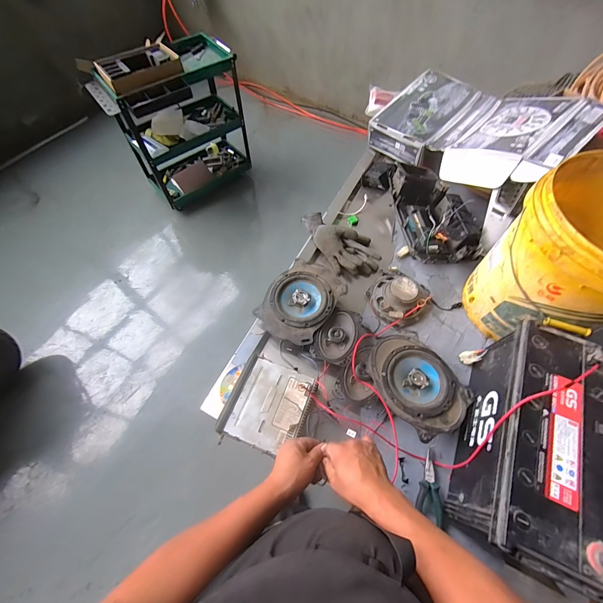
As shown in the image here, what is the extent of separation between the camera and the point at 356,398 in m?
0.680

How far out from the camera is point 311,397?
2.179ft

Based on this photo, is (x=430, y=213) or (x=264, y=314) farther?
(x=430, y=213)

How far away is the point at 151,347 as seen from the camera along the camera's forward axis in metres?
1.633

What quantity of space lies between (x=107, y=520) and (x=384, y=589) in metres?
1.431

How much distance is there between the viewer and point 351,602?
0.894ft

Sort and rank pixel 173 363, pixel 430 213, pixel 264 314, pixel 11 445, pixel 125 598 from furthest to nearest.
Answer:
pixel 173 363 > pixel 11 445 > pixel 430 213 > pixel 264 314 > pixel 125 598

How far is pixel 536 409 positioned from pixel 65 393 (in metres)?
1.768

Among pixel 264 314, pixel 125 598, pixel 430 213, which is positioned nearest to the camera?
pixel 125 598

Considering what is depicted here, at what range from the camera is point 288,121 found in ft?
7.255

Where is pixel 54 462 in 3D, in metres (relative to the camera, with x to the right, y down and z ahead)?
(-1.026, 0.669, 1.229)

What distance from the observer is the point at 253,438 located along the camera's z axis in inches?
23.75

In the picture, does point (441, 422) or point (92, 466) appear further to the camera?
point (92, 466)

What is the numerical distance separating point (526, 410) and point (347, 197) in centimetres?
76.0

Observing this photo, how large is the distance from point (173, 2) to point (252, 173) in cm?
101.8

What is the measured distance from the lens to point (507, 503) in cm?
44.0

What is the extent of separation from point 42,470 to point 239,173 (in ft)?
6.598

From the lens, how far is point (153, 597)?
0.334 m

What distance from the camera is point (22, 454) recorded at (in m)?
1.192

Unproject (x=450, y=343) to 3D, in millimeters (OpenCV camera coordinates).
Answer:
(387, 108, 771)

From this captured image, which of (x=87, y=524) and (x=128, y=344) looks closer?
(x=87, y=524)

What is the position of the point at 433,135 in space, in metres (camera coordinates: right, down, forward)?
(0.415, -0.519, 0.927)

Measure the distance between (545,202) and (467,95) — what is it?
0.641m
